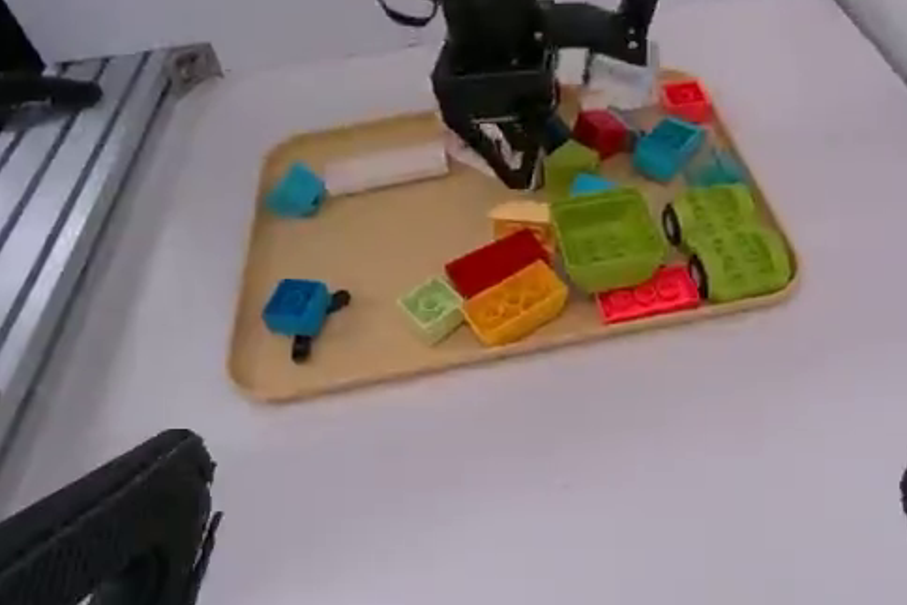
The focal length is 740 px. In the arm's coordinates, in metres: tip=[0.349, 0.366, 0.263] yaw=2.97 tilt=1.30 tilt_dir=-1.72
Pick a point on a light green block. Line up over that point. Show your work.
Light green block: pixel (431, 306)
Spot straight below the gripper: below the picture
Error right in the picture ~ -0.104 m
Error up in the picture ~ 0.261 m
Picture right, in the arm's axes = (cos(yaw), sin(yaw)) = (cos(2.97), sin(2.97)) = (-0.985, 0.171)
Picture up, in the arm's axes = (-sin(yaw), cos(yaw)) = (-0.171, -0.985)
Move = error right * picture right + error up * picture up = -0.104 * (-0.985, 0.171) + 0.261 * (-0.171, -0.985) = (0.058, -0.275) m
New position = tip + move = (0.349, 0.366) + (0.058, -0.275) = (0.407, 0.091) m
Length of the move = sqrt(0.058**2 + (-0.275)**2) = 0.281 m
Lined up to begin with (within 0.02 m)? 0.281 >= 0.02, so no
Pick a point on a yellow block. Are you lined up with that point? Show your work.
Yellow block: pixel (506, 311)
Spot straight below the gripper: below the picture
Error right in the picture ~ -0.055 m
Error up in the picture ~ 0.254 m
Picture right, in the arm's axes = (cos(yaw), sin(yaw)) = (cos(2.97), sin(2.97)) = (-0.985, 0.171)
Picture up, in the arm's axes = (-sin(yaw), cos(yaw)) = (-0.171, -0.985)
Move = error right * picture right + error up * picture up = -0.055 * (-0.985, 0.171) + 0.254 * (-0.171, -0.985) = (0.011, -0.260) m
New position = tip + move = (0.349, 0.366) + (0.011, -0.260) = (0.360, 0.106) m
Length of the move = sqrt(0.011**2 + (-0.260)**2) = 0.260 m
Lined up (within 0.02 m)? 0.260 >= 0.02, so no
